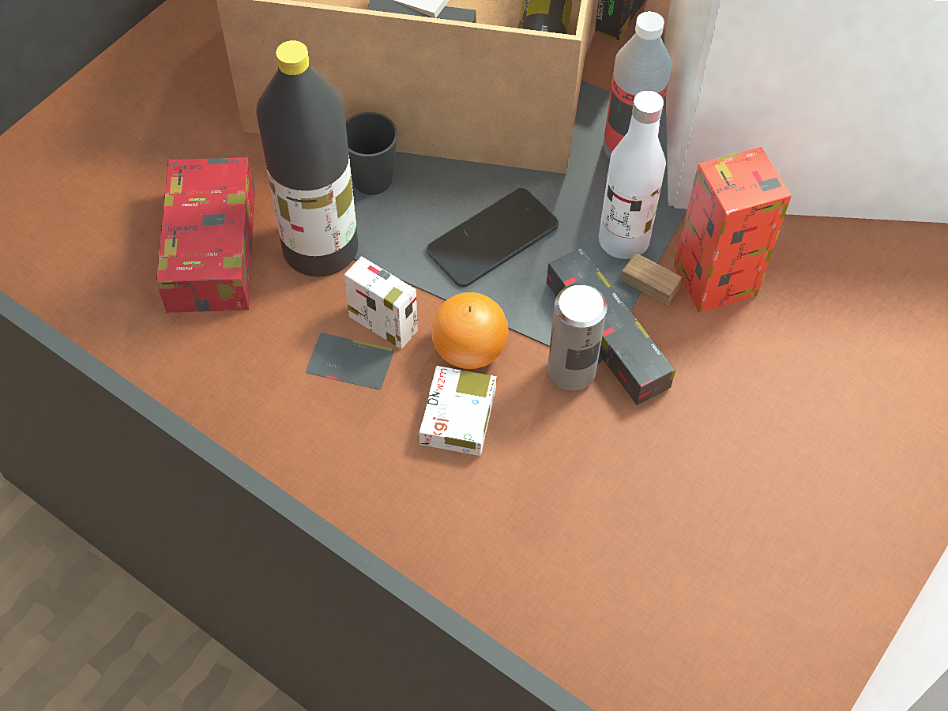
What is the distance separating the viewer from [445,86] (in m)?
1.495

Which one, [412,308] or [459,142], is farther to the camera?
[459,142]

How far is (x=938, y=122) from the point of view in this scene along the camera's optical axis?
4.633 ft

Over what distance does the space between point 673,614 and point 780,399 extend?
28.0cm

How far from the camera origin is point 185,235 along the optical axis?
4.794ft

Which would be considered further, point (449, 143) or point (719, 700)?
point (449, 143)

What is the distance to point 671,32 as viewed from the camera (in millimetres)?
1629

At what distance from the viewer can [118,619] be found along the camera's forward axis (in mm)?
1915

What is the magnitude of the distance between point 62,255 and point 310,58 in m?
0.365

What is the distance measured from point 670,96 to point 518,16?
251 millimetres

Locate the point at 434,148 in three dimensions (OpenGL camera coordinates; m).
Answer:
(-0.048, 0.250, -1.588)

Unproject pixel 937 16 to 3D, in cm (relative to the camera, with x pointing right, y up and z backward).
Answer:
(45.3, 33.1, -128.8)

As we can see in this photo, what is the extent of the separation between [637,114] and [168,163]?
545 millimetres

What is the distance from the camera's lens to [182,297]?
145.5 centimetres

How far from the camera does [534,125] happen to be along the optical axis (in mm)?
1525

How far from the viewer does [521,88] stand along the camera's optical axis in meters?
1.478

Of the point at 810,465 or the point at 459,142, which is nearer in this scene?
the point at 810,465
